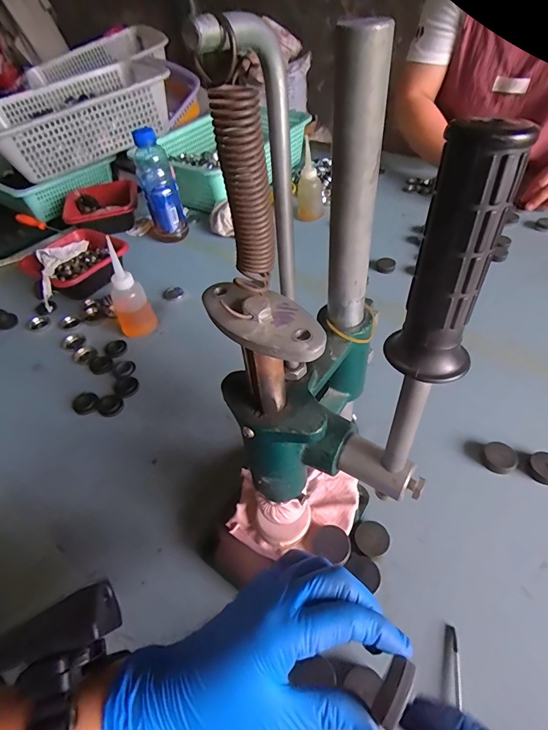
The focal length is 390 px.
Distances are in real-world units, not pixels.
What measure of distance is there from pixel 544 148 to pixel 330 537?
101.8 centimetres

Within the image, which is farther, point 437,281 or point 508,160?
point 437,281

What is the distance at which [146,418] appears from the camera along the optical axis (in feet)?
1.740

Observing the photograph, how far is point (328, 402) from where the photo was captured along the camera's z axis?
0.337 metres

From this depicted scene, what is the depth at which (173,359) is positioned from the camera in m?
0.607

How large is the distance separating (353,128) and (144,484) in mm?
417

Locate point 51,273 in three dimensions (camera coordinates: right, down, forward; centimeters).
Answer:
(-38.6, -15.9, 67.0)

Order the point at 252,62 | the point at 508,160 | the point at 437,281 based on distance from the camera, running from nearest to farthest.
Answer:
the point at 508,160 < the point at 437,281 < the point at 252,62

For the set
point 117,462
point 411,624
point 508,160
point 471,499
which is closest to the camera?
point 508,160

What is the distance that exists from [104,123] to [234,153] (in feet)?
2.930

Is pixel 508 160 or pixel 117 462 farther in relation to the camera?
pixel 117 462

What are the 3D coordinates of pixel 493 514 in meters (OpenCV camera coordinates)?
(0.221, 0.150, 0.400)

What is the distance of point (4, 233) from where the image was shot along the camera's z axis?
90.5 cm

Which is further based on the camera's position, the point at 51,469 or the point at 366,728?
the point at 51,469

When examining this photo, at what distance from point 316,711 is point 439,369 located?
0.193 metres

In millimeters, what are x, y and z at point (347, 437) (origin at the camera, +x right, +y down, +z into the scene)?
(49, 48, 264)

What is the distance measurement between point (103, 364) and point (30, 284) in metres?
0.319

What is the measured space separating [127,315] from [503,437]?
0.541 metres

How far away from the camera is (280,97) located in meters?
0.145

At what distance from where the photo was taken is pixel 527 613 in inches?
13.52

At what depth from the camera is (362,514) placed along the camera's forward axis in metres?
0.402

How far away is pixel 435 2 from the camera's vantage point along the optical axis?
2.589ft

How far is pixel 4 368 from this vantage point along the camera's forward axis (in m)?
0.618
